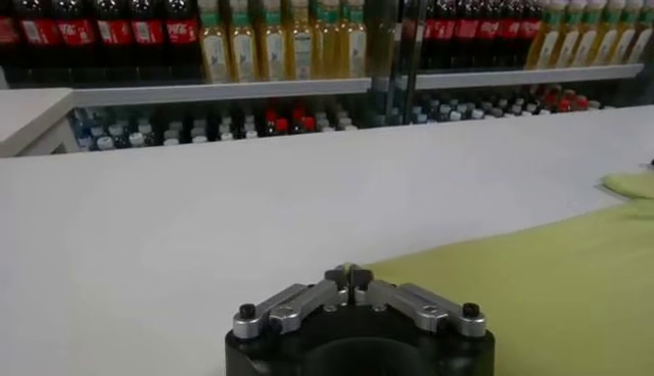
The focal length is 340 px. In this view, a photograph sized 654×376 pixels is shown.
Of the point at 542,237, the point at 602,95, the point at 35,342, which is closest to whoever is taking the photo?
the point at 35,342

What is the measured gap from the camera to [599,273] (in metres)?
0.235

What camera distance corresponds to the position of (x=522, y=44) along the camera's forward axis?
3.300 feet

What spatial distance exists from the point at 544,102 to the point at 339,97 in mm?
773

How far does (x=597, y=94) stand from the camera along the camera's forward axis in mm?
1284

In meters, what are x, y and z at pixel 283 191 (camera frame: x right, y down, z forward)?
(-0.040, -0.002, 0.310)

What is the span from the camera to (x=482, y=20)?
936mm

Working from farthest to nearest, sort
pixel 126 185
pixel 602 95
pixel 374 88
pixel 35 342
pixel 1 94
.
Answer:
pixel 602 95 > pixel 374 88 > pixel 1 94 > pixel 126 185 > pixel 35 342

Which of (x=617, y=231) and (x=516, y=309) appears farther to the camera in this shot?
(x=617, y=231)

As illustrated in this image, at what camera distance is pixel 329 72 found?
0.901 m

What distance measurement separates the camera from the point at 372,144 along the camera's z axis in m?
0.396

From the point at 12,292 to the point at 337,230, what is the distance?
214mm

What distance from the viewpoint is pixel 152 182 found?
315mm

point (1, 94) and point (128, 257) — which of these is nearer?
point (128, 257)

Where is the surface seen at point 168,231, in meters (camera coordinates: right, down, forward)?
(-0.123, 0.029, 0.259)

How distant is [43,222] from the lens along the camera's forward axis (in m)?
0.263

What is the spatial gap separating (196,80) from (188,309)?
75.1 centimetres

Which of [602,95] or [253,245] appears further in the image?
[602,95]

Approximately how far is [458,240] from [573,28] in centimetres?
112.2

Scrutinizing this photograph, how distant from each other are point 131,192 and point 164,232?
72 millimetres

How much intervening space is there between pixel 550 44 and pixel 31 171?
1.269m

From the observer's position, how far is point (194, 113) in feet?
3.403

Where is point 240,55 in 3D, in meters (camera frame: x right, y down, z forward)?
(-0.211, -0.335, 0.818)
